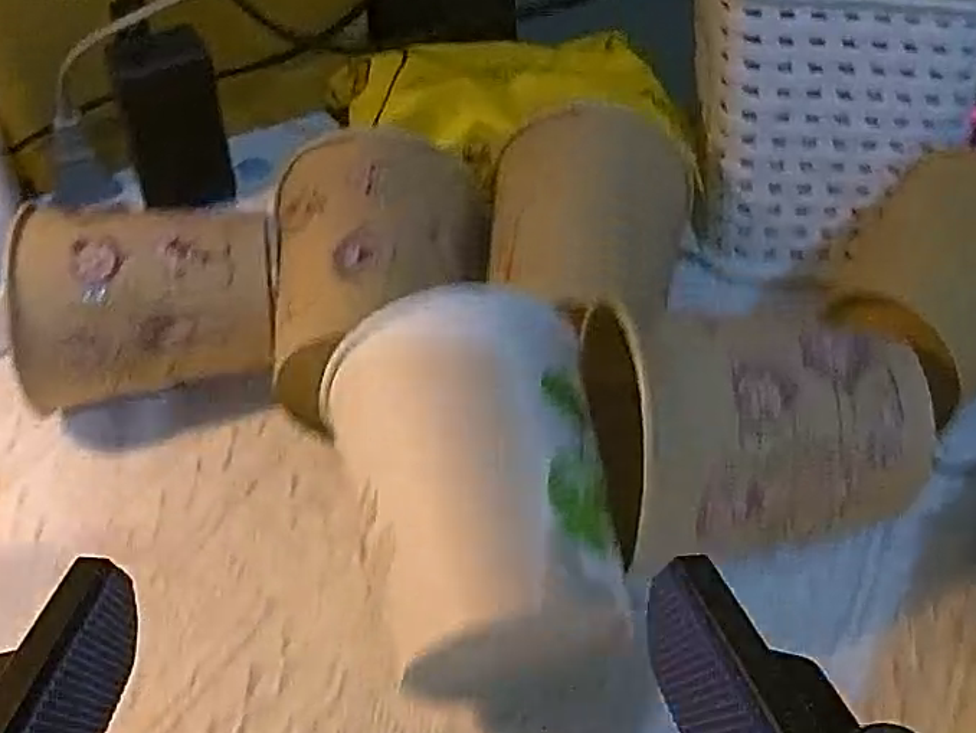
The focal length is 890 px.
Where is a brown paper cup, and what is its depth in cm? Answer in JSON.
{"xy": [127, 303], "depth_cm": 26.3}
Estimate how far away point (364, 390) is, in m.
0.21
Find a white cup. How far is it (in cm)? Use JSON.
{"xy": [455, 406], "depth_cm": 19.6}
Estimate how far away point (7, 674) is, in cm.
8.7
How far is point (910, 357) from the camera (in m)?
0.20
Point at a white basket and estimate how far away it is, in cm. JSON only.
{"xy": [822, 88], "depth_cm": 25.6}
